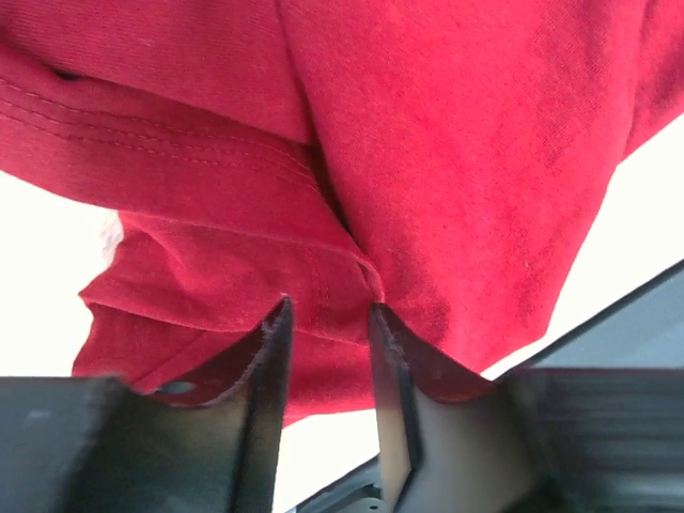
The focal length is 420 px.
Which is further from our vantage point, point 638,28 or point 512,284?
point 512,284

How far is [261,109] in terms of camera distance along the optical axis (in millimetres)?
107

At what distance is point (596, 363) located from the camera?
225mm

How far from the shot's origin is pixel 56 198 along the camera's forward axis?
0.544 feet

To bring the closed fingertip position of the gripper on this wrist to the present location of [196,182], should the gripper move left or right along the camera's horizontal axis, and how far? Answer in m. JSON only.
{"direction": "left", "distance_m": 0.035}

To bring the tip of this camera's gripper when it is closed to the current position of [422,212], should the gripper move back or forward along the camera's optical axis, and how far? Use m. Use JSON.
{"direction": "back", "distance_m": 0.021}

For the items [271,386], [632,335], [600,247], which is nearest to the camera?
[271,386]

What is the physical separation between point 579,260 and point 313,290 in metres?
0.124

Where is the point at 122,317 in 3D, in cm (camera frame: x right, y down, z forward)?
(-8.6, 2.3, 16.3)

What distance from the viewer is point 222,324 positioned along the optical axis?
15.7cm

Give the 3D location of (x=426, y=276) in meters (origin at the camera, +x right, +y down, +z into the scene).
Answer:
(0.028, 0.006, 0.141)

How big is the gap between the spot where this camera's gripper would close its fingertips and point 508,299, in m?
0.066

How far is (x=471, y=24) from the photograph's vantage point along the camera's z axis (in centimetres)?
10.4

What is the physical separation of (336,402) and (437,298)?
0.062m

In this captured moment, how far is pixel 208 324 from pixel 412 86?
0.353ft

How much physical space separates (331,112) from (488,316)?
0.323 feet

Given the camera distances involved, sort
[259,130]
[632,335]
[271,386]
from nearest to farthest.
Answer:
[271,386] → [259,130] → [632,335]

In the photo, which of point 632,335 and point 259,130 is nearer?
point 259,130

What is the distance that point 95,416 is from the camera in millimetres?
32

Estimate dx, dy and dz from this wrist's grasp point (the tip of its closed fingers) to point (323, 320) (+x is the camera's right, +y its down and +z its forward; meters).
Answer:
(-0.004, 0.004, 0.006)

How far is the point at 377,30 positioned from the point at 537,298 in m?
0.112

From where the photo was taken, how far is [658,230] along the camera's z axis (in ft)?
0.591

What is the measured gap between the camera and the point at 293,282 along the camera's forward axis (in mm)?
152

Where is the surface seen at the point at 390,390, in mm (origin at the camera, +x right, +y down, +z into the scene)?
(9, 24, 77)

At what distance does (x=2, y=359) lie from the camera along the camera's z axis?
21.8 centimetres

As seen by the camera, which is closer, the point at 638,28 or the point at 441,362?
the point at 441,362

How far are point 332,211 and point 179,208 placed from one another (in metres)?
0.044
